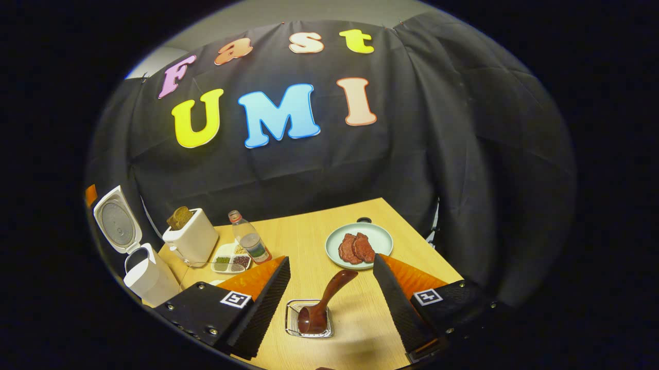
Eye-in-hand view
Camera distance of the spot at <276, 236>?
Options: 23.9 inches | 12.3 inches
23.9 inches
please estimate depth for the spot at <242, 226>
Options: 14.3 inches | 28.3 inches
14.3 inches
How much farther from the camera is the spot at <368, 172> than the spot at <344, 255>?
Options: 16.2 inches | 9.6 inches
16.2 inches
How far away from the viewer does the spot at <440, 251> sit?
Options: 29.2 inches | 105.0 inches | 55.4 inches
29.2 inches
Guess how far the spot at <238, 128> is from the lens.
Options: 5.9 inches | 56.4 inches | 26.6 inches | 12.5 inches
26.6 inches
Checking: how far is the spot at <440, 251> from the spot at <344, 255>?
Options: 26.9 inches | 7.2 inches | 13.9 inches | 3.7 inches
26.9 inches
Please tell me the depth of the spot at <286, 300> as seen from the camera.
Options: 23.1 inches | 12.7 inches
12.7 inches
